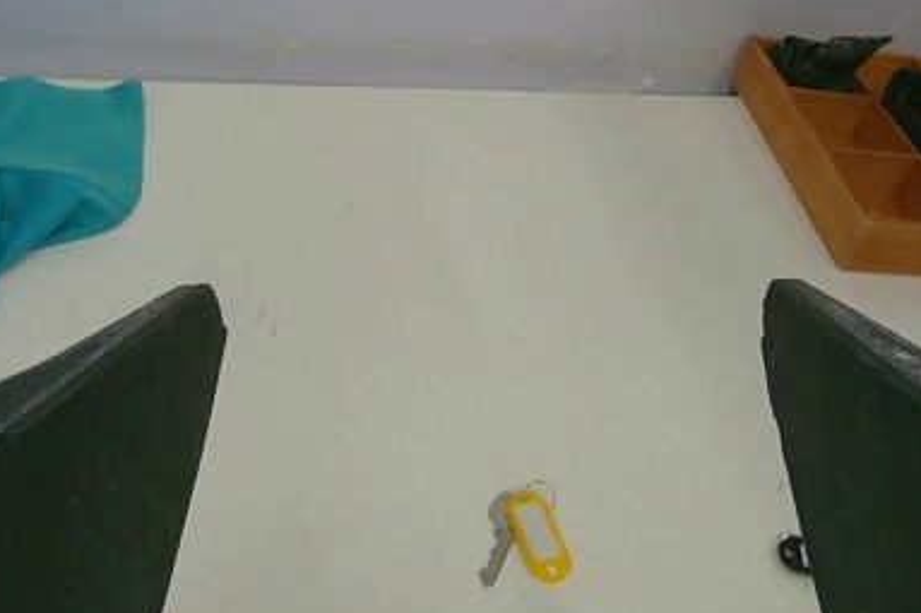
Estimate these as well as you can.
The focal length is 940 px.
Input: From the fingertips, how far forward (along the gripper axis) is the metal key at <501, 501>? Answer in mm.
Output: 96 millimeters ahead.
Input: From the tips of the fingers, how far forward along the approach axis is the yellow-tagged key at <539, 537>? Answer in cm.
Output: About 7.7 centimeters.
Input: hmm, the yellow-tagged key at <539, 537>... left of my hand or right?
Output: Hmm, right.
